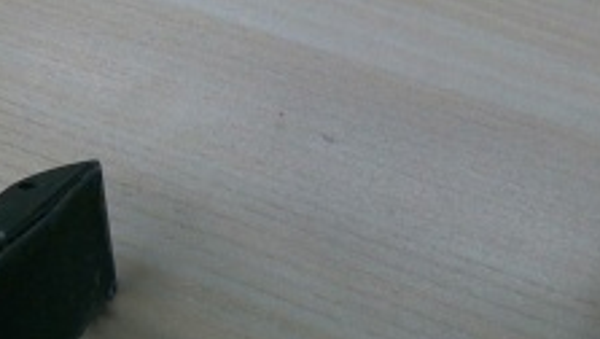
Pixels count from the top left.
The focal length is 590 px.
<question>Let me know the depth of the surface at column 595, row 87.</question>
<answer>111 mm.</answer>
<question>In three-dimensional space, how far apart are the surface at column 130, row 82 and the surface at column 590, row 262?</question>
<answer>92 mm.</answer>
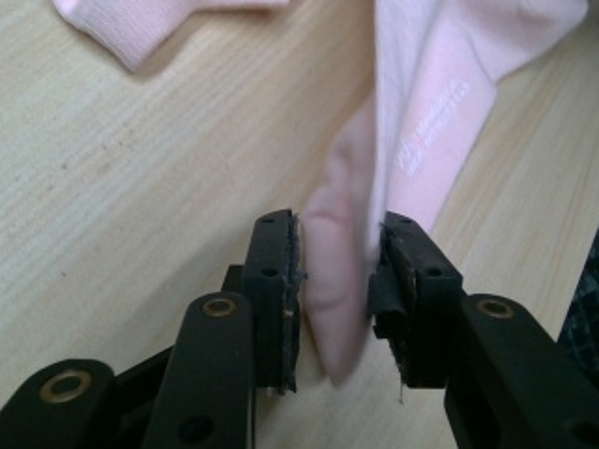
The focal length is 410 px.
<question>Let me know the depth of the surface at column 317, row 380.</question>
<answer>112 mm.</answer>
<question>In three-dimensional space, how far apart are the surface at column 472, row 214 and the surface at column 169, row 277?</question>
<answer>104 mm.</answer>
